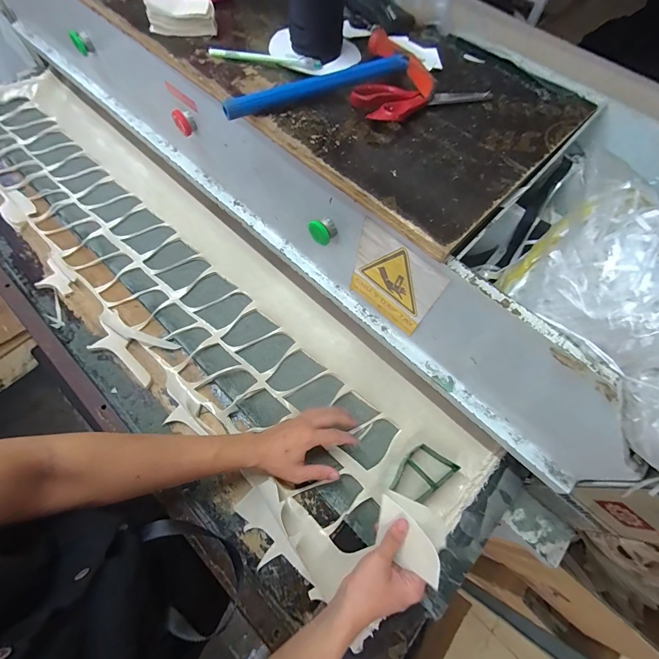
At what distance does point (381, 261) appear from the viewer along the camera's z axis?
43.0cm

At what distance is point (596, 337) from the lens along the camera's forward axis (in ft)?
0.968

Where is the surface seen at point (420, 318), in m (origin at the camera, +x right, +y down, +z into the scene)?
(0.130, -0.016, 0.458)

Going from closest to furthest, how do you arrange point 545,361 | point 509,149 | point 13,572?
point 13,572
point 509,149
point 545,361

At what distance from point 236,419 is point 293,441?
0.468ft

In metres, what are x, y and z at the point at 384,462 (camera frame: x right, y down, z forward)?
(0.092, 0.222, 0.538)

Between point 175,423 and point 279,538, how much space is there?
0.255 m

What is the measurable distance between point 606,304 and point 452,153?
0.256 meters

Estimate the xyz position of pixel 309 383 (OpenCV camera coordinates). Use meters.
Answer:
(-0.038, 0.101, 0.601)

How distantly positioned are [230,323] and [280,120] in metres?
0.367

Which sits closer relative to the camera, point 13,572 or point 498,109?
point 13,572

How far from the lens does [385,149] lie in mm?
403

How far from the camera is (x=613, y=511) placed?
0.429 m

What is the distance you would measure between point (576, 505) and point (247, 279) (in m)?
0.692

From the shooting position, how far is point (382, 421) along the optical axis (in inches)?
22.44

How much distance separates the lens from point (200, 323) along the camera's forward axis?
24.85 inches

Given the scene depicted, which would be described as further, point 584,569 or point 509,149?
point 584,569

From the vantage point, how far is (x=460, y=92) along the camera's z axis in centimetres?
46.6

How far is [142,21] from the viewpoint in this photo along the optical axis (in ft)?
1.653

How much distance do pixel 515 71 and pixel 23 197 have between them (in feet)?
3.485

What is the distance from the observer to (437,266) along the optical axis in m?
0.355

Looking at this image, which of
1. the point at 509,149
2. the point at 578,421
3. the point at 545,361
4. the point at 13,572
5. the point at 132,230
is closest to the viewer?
the point at 13,572

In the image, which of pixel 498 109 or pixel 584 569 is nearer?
pixel 498 109
